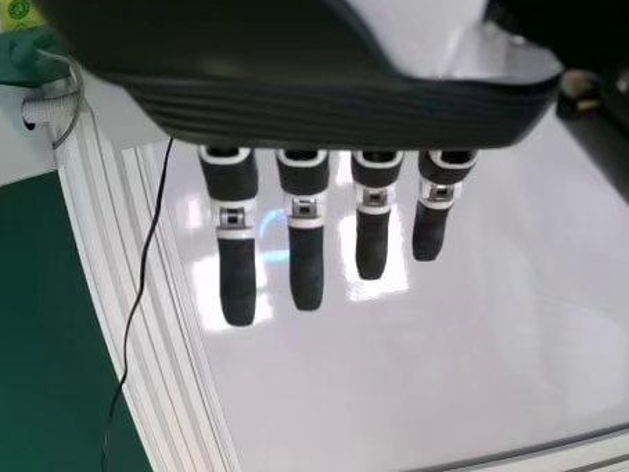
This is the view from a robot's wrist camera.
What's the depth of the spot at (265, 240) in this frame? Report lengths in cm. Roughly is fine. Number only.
51
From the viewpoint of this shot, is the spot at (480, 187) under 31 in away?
Yes
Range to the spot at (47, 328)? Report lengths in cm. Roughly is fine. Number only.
54
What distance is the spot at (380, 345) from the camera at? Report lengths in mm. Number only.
520
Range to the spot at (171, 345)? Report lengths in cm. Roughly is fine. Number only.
54
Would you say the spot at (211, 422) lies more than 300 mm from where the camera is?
Yes
